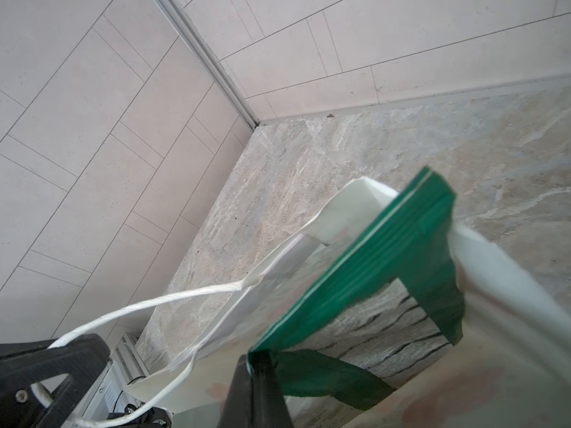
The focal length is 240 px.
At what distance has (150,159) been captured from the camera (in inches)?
23.85

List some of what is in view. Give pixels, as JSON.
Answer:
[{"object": "white cord handle", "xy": [146, 303]}]

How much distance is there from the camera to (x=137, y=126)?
0.574 m

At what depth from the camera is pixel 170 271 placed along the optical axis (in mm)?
687

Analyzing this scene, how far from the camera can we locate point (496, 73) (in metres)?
0.459

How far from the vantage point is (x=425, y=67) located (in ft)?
1.610

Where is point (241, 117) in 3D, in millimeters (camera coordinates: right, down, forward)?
(-154, -295, 799)

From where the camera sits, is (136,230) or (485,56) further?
(136,230)

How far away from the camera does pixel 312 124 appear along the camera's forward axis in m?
0.644

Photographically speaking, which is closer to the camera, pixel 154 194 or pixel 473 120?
pixel 473 120

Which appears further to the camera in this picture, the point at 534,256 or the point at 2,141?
the point at 2,141

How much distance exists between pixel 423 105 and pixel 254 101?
17.99 inches

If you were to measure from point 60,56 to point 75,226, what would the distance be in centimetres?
33.2

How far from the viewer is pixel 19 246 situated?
431mm

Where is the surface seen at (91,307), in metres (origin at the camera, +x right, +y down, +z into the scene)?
(-0.498, 0.225, 0.541)

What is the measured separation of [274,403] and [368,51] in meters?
0.577

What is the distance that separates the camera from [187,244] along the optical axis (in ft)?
2.360

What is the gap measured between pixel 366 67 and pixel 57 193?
0.702 metres
